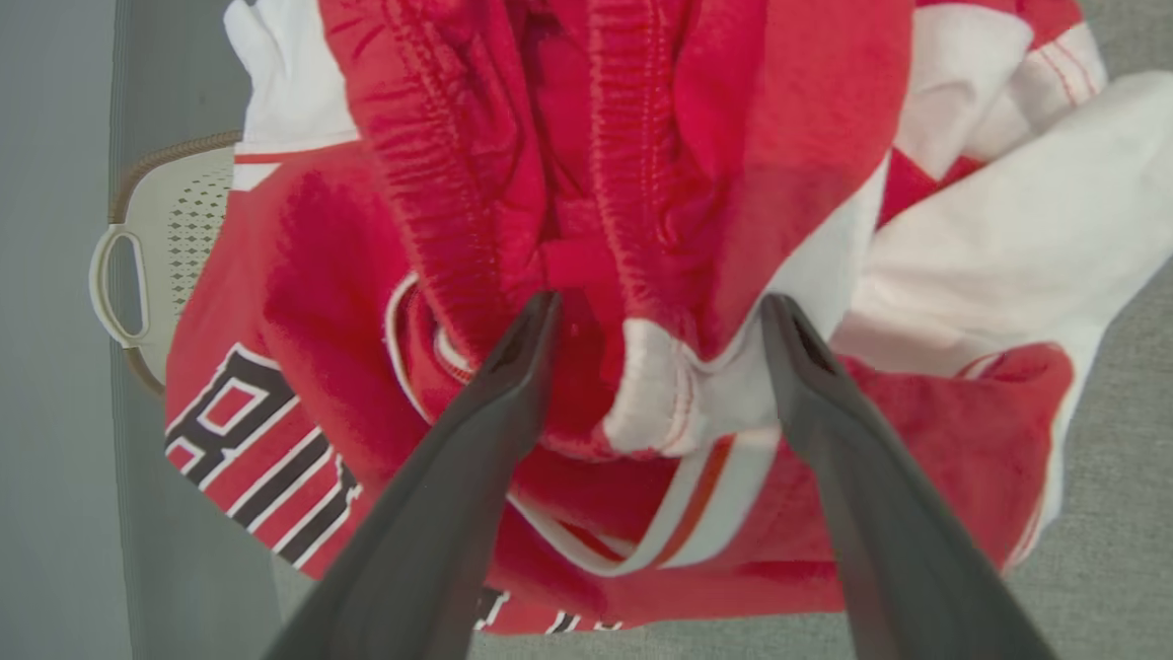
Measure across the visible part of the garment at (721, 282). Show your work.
Real size ≈ 25.9 cm
Edges: (198, 282), (1145, 282)
Apparent size = 1145 − 198 = 947 px
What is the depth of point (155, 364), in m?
0.477
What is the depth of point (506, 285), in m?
0.110
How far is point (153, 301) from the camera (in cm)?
49.0
